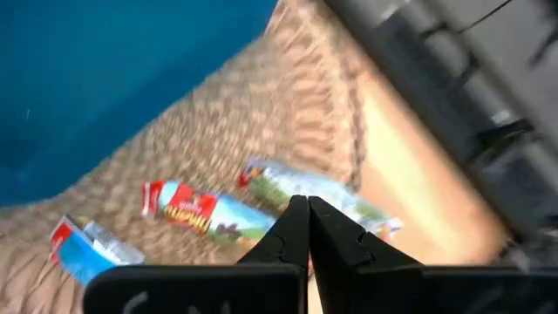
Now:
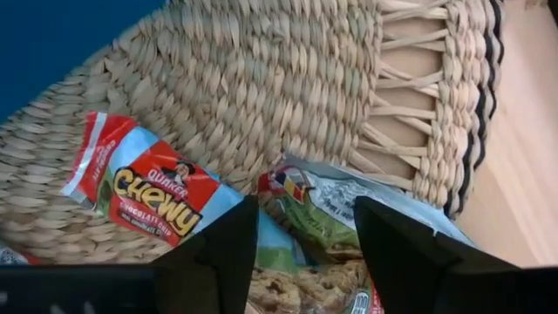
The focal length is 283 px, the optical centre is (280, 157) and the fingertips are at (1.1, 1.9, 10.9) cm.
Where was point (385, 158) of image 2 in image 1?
[310, 162]
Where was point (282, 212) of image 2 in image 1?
[253, 190]
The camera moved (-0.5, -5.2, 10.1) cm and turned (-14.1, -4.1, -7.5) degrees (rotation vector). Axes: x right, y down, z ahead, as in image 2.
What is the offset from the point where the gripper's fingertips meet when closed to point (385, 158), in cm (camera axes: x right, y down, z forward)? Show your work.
Same point in image 1: (310, 162)
Lens distortion: small
With the camera's turn undone = (310, 162) rotated by (14.1, 4.1, 7.5) degrees = (335, 97)
Shift in y = 97 - 158 = -61 px
Pixels from centre = 97 - 157 = -60 px
Depth = (focal length * move down - pixels from centre * move ahead) / shift = (283 * (-5.2) - (-60) * 10.1) / (-61) = (-1471.6 - (-606)) / (-61) = -865.6 / (-61) = 14.2 cm
Right of the camera = (x - centre x) * depth / focal length = (385 - 280) * 14.2 / 283 = 5.3 cm
Down from the camera = (y - centre y) * depth / focal length = (158 - 157) * 14.2 / 283 = 0.1 cm
From the fingertips = (right, down, depth) - fingertips = (5.3, 0.1, 14.2) - (1.1, 1.9, 10.9) = (4.2, -1.8, 3.3) cm
If I closed now, would that point be between the fingertips? no
